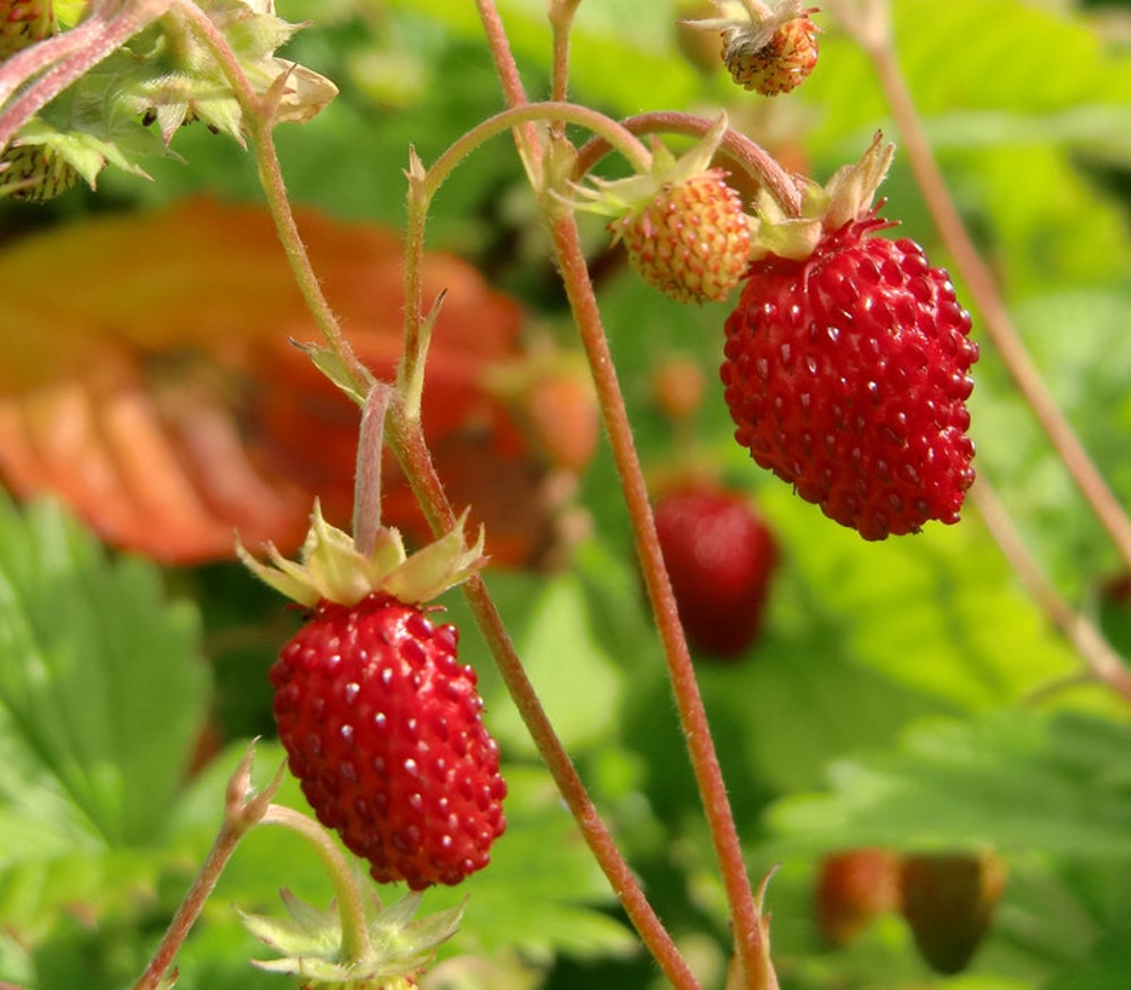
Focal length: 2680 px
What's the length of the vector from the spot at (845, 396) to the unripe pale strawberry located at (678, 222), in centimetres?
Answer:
about 1.2 centimetres
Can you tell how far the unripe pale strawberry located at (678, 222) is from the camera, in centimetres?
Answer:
about 12.9 centimetres
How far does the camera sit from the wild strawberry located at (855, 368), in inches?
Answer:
about 5.3 inches
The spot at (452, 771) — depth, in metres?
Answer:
about 0.129 metres
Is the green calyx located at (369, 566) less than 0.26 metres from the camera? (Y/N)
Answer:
Y
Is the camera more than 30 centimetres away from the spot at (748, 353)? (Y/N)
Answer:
N
